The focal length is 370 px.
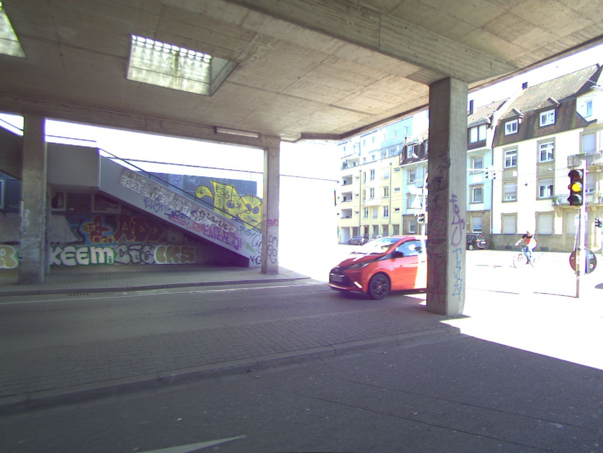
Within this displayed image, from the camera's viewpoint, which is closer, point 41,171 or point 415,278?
point 415,278

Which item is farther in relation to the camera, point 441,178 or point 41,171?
point 41,171

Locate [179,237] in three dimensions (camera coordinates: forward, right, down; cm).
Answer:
(1567, -504, 44)

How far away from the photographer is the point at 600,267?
52.3 feet

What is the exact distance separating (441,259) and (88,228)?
13.0 metres

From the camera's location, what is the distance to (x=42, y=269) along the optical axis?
12.1m

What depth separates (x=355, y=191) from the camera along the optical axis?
63731mm

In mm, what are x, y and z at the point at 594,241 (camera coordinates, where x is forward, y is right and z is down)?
(31595, 25800, 1273)

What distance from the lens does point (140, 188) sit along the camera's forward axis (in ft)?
43.6

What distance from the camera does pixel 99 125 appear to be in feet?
37.7

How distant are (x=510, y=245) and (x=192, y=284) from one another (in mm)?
36999

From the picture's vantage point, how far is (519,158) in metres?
37.6

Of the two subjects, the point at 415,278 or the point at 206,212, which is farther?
the point at 206,212

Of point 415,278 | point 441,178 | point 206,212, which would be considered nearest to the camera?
point 441,178

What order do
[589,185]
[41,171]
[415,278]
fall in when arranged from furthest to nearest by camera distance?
[589,185]
[41,171]
[415,278]

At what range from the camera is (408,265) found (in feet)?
28.8

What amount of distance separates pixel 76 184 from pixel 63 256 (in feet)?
12.6

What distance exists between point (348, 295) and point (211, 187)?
9531 mm

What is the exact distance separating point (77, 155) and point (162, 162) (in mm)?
4135

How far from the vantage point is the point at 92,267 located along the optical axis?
13.5 metres

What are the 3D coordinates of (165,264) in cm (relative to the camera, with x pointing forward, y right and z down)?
(1447, -520, 141)

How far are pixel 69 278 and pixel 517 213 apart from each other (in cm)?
3965

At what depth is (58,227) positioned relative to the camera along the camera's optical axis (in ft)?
45.2
